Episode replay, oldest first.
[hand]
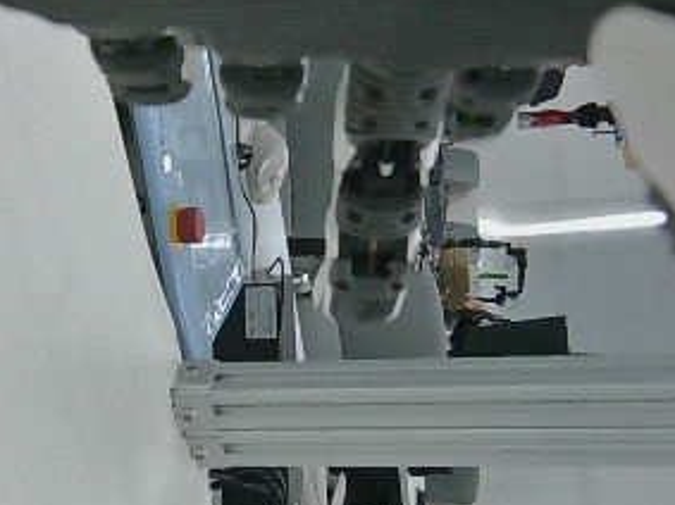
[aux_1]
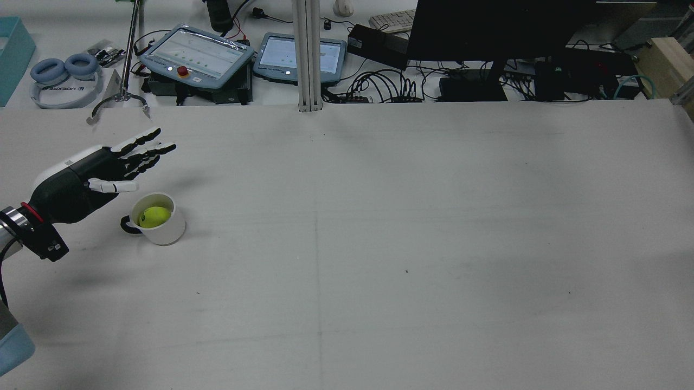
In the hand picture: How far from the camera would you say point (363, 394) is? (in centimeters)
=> 71.3
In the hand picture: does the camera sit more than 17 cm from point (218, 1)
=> No.
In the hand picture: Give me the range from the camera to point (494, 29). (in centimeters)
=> 10.0
